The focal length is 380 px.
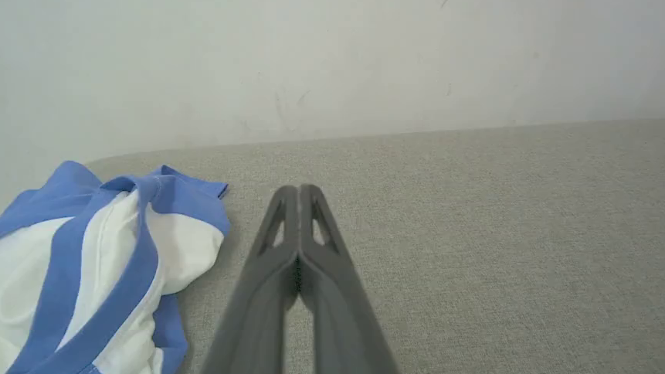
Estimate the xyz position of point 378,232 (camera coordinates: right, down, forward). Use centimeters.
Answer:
(3.6, 3.6, 31.2)

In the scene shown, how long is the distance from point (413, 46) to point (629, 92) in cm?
38.1

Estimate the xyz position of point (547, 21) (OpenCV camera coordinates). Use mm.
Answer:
(304, -234, 527)

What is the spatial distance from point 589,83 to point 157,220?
25.80 inches

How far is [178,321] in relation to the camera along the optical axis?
9.75 inches

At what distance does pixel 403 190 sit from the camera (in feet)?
1.172

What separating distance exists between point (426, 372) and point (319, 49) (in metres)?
0.424

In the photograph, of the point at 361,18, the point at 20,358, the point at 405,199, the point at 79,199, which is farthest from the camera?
the point at 361,18

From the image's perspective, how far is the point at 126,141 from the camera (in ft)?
1.929

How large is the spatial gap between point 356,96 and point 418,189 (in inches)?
10.37

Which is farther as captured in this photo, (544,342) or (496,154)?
(496,154)

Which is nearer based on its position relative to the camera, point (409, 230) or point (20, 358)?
point (20, 358)

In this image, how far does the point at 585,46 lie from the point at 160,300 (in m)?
0.642

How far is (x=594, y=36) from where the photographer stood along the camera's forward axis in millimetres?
549

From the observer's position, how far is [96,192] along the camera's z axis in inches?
10.40

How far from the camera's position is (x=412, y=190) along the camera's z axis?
14.05 inches

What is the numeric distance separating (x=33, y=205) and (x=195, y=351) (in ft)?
0.555

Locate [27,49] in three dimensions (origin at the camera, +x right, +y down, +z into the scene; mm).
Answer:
(-422, -188, 474)

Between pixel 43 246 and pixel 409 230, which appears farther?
pixel 409 230

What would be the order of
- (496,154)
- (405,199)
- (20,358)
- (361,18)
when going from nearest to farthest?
1. (20,358)
2. (405,199)
3. (496,154)
4. (361,18)

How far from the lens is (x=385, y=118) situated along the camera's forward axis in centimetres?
60.7

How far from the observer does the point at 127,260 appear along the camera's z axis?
0.218 metres

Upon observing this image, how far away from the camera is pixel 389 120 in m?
0.612
